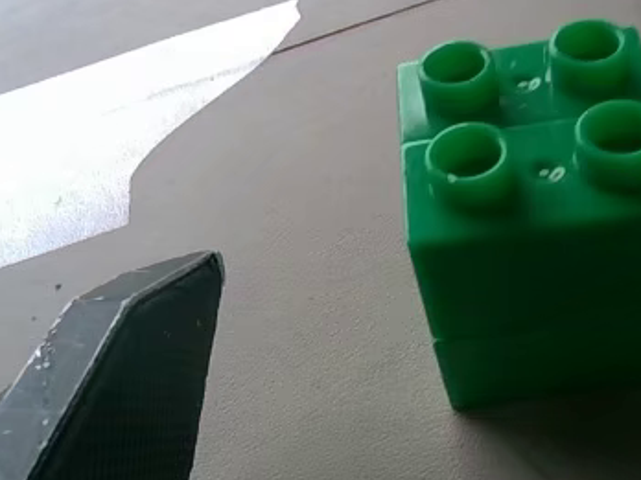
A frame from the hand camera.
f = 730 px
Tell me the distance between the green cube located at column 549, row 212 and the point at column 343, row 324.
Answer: The distance is about 49 mm.
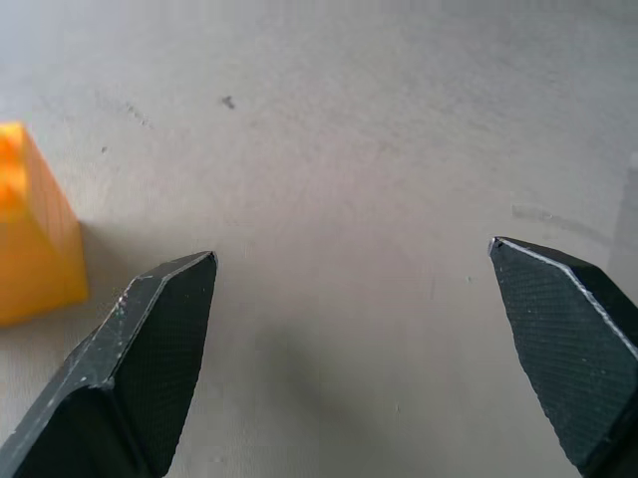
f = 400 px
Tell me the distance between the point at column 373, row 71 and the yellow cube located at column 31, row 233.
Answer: The distance is about 166 mm.
